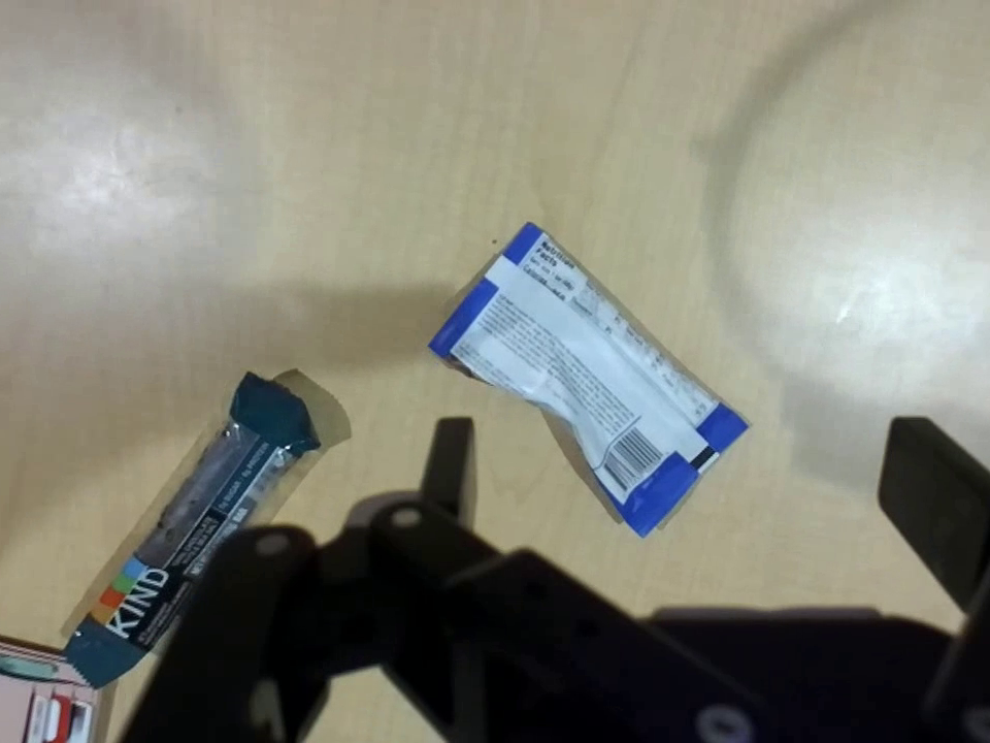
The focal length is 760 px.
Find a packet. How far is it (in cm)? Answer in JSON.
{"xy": [589, 377], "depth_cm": 33.4}
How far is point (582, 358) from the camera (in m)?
0.33
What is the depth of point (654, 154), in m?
0.34
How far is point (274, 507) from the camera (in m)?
0.36
